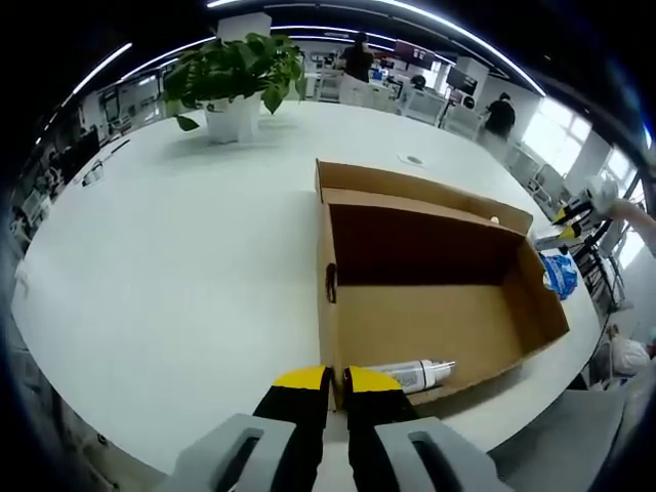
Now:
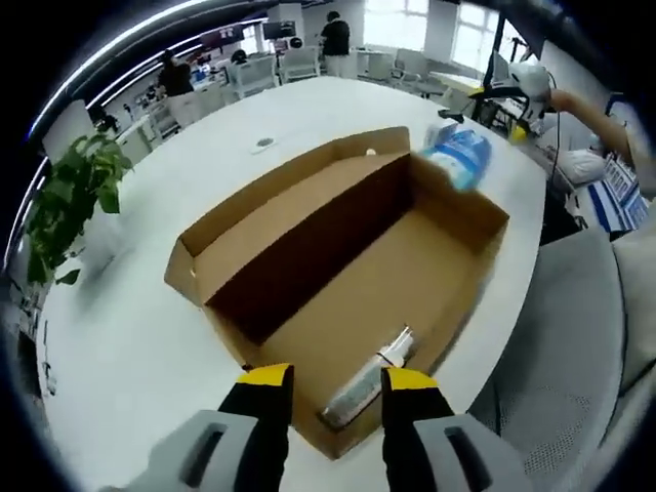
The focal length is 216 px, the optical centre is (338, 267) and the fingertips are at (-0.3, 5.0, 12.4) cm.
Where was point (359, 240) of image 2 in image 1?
[451, 273]
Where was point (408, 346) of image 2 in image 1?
[443, 376]
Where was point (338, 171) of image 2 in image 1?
[466, 214]
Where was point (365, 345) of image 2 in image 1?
[413, 351]
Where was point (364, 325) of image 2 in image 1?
[419, 336]
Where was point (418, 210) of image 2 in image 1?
[502, 286]
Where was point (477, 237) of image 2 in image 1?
[534, 334]
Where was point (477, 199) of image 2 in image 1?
[554, 300]
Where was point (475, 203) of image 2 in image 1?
[552, 301]
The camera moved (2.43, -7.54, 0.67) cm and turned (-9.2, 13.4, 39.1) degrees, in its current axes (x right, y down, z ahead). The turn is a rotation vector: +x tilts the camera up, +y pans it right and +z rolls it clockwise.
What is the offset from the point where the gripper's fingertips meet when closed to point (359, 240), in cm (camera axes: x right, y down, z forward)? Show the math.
In image 1: (451, 273)
Lens distortion: too large to triangulate
Estimated depth ≈ 27.3 cm
Right of the camera = (x - centre x) × depth / focal length = (359 - 338) × 27.3 / 216 = 2.7 cm
Down from the camera = (y - centre y) × depth / focal length = (240 - 267) × 27.3 / 216 = -3.4 cm
From the fingertips = (right, down, depth) - fingertips = (2.7, -3.4, 27.3) - (-0.3, 5.0, 12.4) = (3.0, -8.4, 14.9) cm
Between the fingers? no
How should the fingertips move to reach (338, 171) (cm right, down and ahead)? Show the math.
In image 1: (466, 214)
Lens distortion: too large to triangulate
Estimated depth ≈ 28.0 cm
Right of the camera ≈ 0.1 cm
Down from the camera ≈ -13.3 cm
From the fingertips = (right, down, depth) - fingertips = (0.1, -13.3, 28.0) - (-0.3, 5.0, 12.4) = (0.4, -18.3, 15.6) cm
Between the fingers? no
